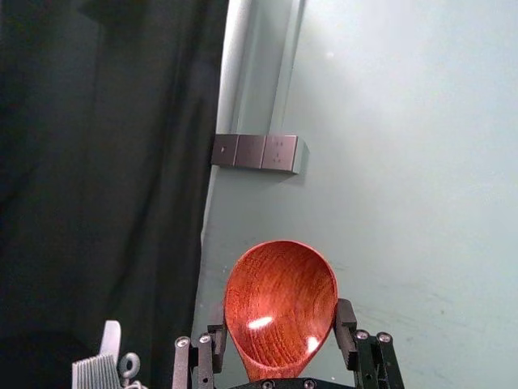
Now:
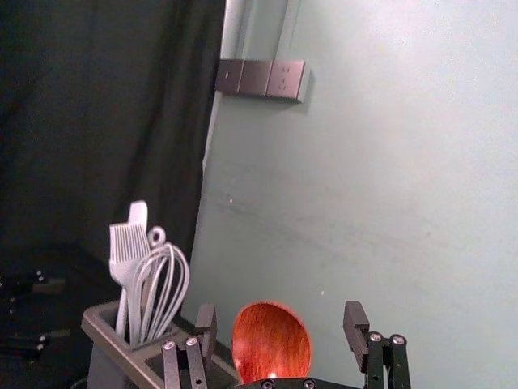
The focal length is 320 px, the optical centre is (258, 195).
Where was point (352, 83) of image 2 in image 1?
[346, 154]
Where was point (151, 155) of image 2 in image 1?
[148, 231]
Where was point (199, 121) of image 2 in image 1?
[197, 195]
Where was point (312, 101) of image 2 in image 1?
[307, 173]
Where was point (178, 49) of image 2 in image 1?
[175, 128]
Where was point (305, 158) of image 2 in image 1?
[304, 230]
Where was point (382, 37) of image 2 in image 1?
[371, 110]
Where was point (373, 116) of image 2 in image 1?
[370, 186]
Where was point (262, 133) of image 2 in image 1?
[260, 205]
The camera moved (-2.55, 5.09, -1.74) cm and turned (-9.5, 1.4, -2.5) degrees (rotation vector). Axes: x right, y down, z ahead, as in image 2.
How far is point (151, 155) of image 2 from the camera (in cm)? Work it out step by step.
In image 1: (148, 231)
Lens distortion: small
Without the rotation = (148, 231) rotated by (9.5, -1.4, 2.5) degrees = (139, 173)
Disparity in y = 173 − 155 = 18 px
Pixels from centre = 173 − 195 = -22 px
Depth = (focal length × move down − pixels from centre × move ahead) ÷ disparity = (320 × 5.09 − (-22) × (-1.74)) ÷ 18 = (1628.8 − 38.28) ÷ 18 = 1590.52 ÷ 18 = 88.4 cm
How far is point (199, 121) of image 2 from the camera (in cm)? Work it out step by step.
In image 1: (197, 195)
Lens distortion: small
Without the rotation = (197, 195) rotated by (9.5, -1.4, 2.5) degrees = (189, 138)
Disparity in y = 138 − 121 = 17 px
Pixels from centre = 138 − 195 = -57 px
Depth = (focal length × move down − pixels from centre × move ahead) ÷ disparity = (320 × 5.09 − (-57) × (-1.74)) ÷ 17 = (1628.8 − 99.18) ÷ 17 = 1529.62 ÷ 17 = 90.0 cm
